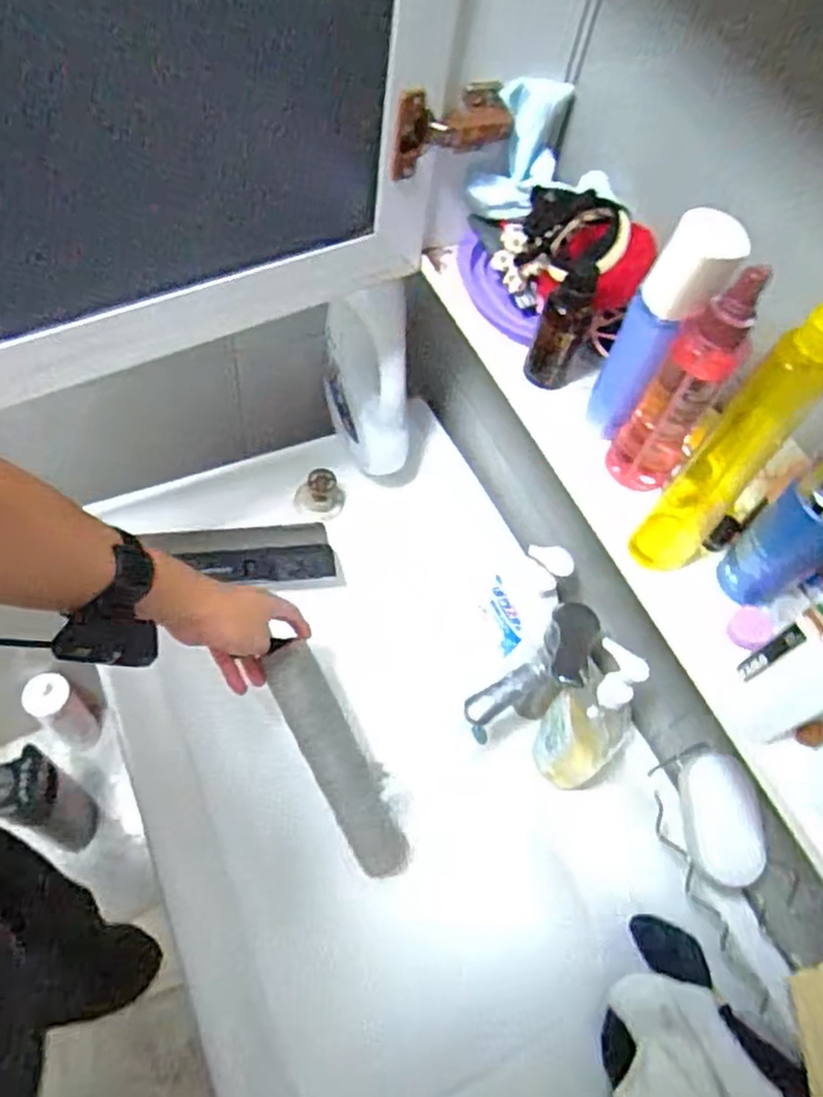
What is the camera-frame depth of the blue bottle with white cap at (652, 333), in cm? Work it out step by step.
Edge pixels: (737, 219), (587, 420)
Actual size across the line of sight ≈ 16.0 cm
Size in pixels = √((737 - 587)² + (420 - 219)²) = 251 px
Focal length ≈ 710 px
Distance = focal length · actual size / size in pixels = 710 · 16.0 / 251 = 45.3 cm
